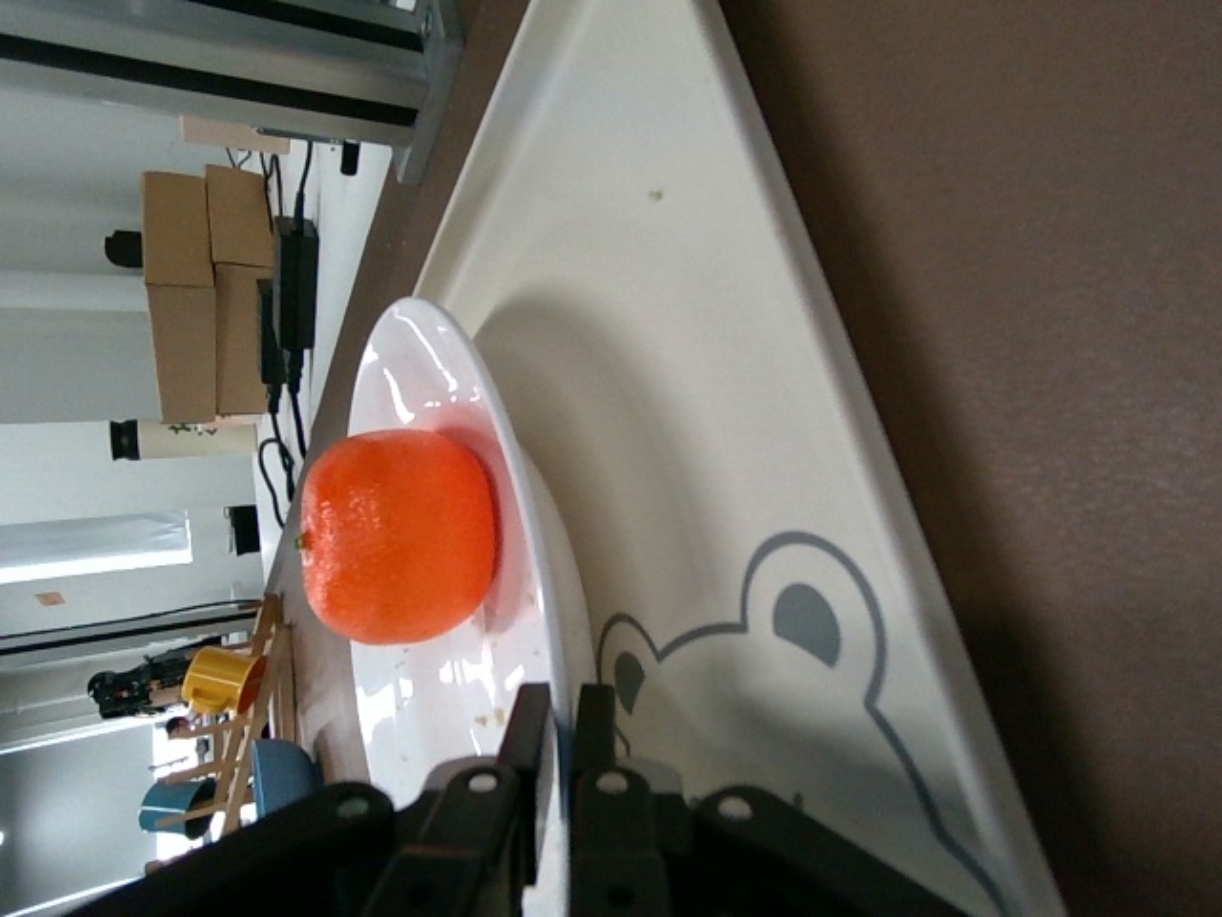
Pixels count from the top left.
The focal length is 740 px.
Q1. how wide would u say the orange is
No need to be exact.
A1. 58 mm

